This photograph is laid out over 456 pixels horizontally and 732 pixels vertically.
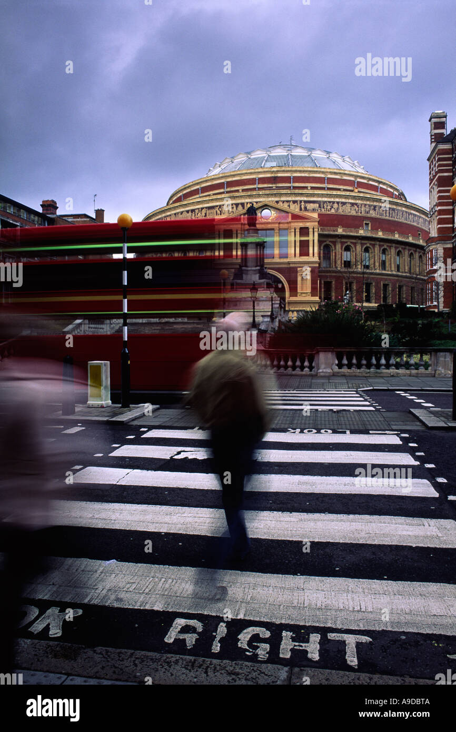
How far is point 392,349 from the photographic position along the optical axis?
811 inches

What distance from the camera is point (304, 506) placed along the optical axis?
5602 mm

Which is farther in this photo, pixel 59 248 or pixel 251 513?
pixel 59 248

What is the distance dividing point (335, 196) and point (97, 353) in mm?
72098

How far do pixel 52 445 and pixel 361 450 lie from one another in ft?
18.9

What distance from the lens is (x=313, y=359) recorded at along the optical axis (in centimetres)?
2219

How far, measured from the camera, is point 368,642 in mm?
3195

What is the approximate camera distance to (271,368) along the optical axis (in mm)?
21984

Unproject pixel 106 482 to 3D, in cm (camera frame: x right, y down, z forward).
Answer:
(-157, 150, 644)

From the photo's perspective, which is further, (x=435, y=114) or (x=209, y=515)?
(x=435, y=114)

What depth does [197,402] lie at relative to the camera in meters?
4.22

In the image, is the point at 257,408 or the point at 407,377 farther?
the point at 407,377

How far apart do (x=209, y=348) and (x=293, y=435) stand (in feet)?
13.2

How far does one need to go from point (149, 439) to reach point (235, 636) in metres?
5.74

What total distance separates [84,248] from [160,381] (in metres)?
4.02

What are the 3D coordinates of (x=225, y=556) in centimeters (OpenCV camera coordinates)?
(-2, 163, 427)

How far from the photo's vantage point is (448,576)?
13.1ft

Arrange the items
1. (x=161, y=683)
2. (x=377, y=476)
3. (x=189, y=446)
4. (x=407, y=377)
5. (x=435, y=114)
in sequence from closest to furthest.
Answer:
(x=161, y=683)
(x=377, y=476)
(x=189, y=446)
(x=407, y=377)
(x=435, y=114)

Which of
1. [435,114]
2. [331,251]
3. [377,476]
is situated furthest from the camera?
[331,251]

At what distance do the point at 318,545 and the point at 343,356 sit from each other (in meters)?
17.3

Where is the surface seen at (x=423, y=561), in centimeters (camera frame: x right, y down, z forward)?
(167, 167, 427)

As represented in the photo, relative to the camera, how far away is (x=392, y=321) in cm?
4247

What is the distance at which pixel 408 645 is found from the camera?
3.15 m
